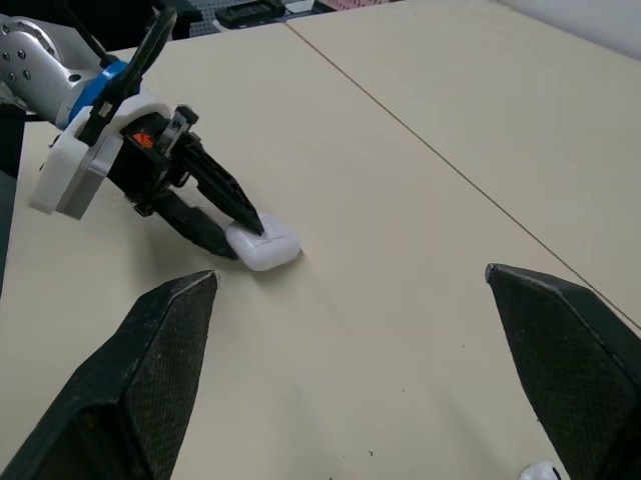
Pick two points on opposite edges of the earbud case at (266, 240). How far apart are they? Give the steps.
True span ≈ 4.2 cm
Edge pixels: (235, 252), (291, 231)
Span in pixels = √((291 - 235)² + (252 - 231)²) = 60 px
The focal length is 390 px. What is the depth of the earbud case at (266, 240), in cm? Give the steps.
Depth = focal length · true span / span in pixels = 390 · 4.2 / 60 = 27.3 cm
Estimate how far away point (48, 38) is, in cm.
24.1
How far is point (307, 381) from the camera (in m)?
0.23
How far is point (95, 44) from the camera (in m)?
0.26
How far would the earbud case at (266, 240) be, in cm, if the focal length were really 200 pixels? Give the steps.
Depth = focal length · true span / span in pixels = 200 · 4.2 / 60 = 14.0 cm
